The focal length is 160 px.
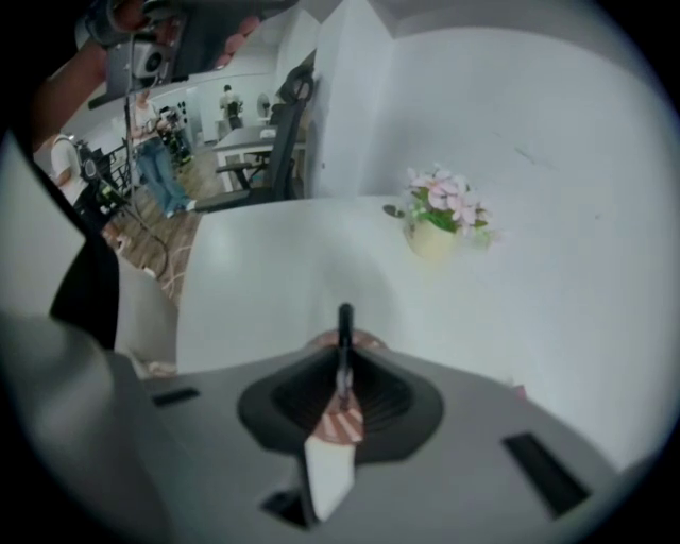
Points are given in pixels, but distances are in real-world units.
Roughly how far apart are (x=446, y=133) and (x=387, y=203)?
0.26 m

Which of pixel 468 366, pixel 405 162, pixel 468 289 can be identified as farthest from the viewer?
pixel 405 162

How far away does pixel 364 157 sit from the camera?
634 mm

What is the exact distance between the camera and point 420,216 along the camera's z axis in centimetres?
27.6

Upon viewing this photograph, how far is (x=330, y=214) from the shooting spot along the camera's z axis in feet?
1.25

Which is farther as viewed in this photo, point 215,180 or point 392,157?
point 215,180

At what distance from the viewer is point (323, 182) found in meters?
0.66

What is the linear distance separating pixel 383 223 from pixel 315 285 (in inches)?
9.54

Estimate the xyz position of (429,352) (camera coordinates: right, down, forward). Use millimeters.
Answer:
(136, 131, 217)

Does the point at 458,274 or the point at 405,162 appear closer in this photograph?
the point at 458,274

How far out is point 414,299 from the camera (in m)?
0.27

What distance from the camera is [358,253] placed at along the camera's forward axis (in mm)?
317

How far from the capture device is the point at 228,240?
285mm

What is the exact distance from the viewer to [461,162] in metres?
0.30

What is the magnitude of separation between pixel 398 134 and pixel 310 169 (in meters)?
0.47

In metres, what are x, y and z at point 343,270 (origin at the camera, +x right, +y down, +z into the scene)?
(0.001, 0.003, 0.287)

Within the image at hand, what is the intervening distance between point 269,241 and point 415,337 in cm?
31.6
